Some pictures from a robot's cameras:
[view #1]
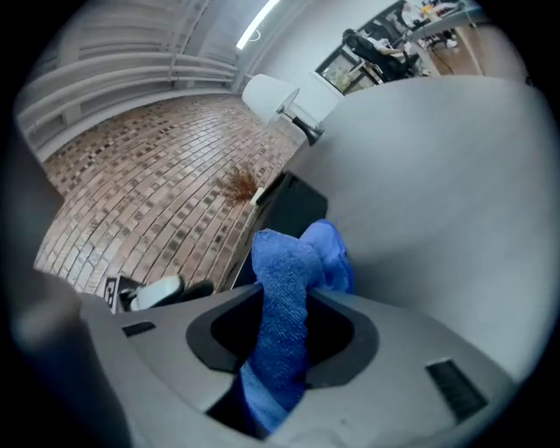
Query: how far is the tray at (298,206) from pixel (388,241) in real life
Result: About 0.116 metres
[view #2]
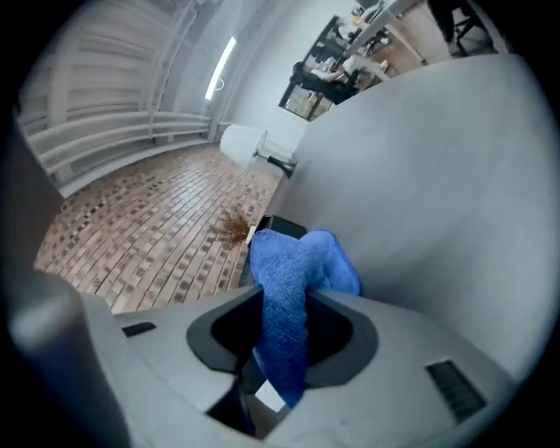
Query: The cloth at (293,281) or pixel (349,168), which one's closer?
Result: The cloth at (293,281)
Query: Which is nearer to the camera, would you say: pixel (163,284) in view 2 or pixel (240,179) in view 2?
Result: Pixel (163,284) in view 2
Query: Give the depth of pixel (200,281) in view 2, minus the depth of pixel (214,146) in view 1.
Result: -0.389 metres
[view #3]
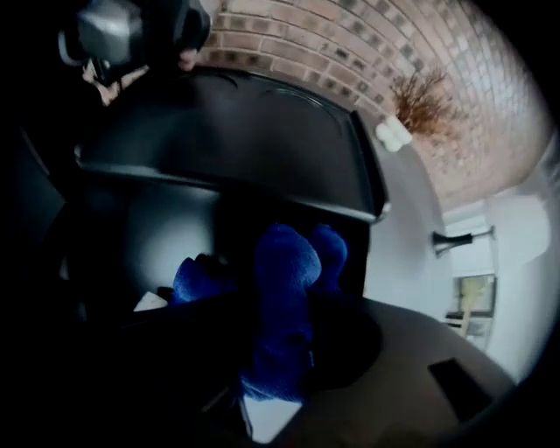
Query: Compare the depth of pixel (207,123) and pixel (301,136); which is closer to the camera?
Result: Pixel (207,123)
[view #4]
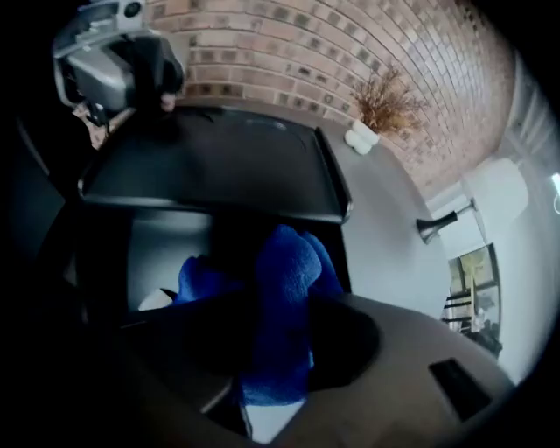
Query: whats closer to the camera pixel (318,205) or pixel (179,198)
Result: Pixel (179,198)
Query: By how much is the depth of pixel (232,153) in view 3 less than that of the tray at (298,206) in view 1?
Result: 0.112 metres
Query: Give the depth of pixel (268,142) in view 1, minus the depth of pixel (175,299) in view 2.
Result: 1.094 metres
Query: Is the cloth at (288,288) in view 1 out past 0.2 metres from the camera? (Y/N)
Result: N
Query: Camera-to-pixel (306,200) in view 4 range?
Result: About 0.101 metres
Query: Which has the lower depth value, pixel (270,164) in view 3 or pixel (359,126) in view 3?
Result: Pixel (270,164) in view 3
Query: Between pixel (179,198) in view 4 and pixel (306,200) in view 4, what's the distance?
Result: About 0.089 metres
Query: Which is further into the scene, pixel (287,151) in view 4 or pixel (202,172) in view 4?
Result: Pixel (287,151) in view 4
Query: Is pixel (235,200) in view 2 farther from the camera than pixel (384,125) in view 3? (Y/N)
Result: Y
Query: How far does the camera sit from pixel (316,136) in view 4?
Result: About 0.152 metres
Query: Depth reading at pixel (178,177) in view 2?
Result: About 1.140 metres
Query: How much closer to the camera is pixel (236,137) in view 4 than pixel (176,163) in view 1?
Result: 0.599 metres
